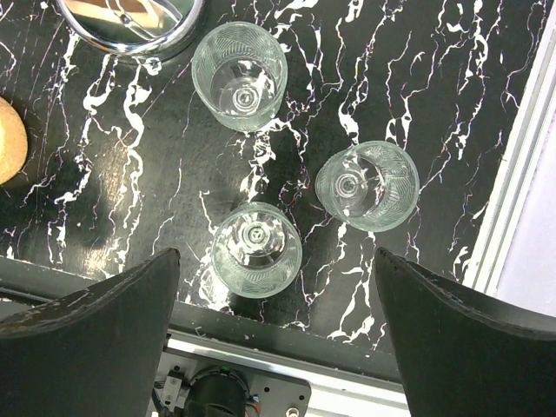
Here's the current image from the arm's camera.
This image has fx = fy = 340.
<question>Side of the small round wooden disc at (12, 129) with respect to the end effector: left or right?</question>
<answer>left</answer>
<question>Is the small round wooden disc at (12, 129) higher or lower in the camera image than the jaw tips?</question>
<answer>higher</answer>
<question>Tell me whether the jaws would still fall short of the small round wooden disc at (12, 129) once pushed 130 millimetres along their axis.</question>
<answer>yes</answer>
